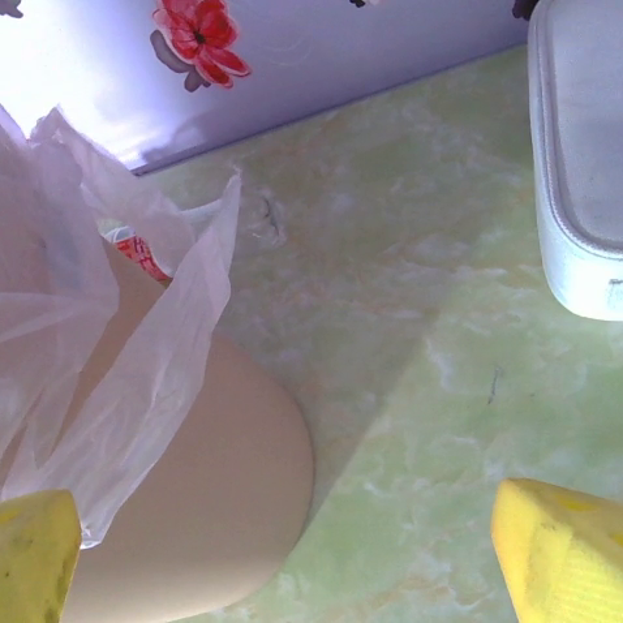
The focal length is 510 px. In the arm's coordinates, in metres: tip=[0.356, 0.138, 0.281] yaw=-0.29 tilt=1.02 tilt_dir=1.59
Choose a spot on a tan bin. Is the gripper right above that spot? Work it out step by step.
Tan bin: pixel (211, 524)
Spot straight below the gripper: (484, 565)
Error right in the picture ≈ -0.109 m
Error up in the picture ≈ 0.018 m
Picture right, in the arm's axes = (cos(yaw), sin(yaw)) = (cos(-0.29), sin(-0.29)) = (0.958, -0.286)
Picture up, in the arm's axes = (-sin(yaw), cos(yaw)) = (0.286, 0.958)
Move = error right · picture right + error up · picture up = -0.109 · (0.958, -0.286) + 0.018 · (0.286, 0.958) = (-0.099, 0.048) m
Target = tip + move = (0.356, 0.138) + (-0.099, 0.048) = (0.257, 0.186) m
Distance to move = √((-0.099)² + 0.048²) = 0.110 m
Lined up (within 0.02 m)? 0.110 ≥ 0.02, so no
